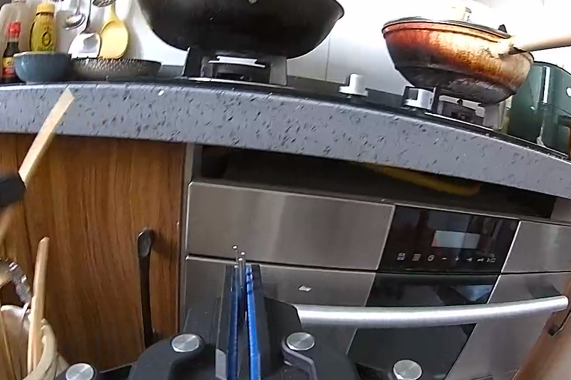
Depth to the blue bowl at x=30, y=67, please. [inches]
20.1 in
